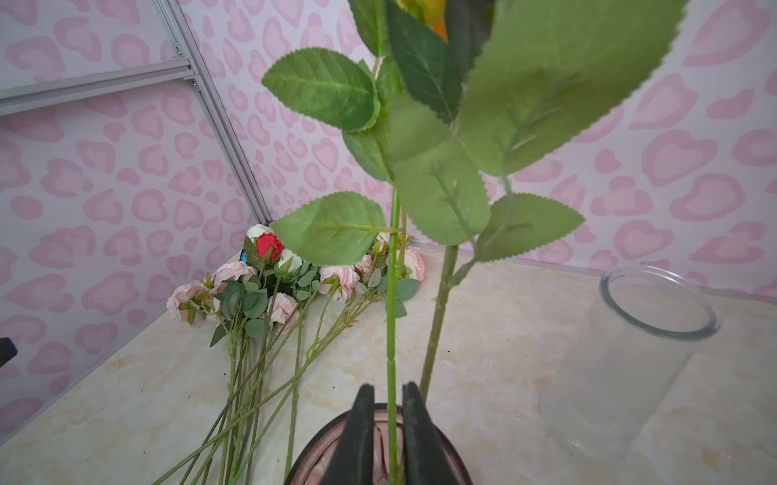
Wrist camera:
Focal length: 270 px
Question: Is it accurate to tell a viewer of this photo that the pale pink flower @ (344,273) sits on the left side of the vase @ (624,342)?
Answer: yes

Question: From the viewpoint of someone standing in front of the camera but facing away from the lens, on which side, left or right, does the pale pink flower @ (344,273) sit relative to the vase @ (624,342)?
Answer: left

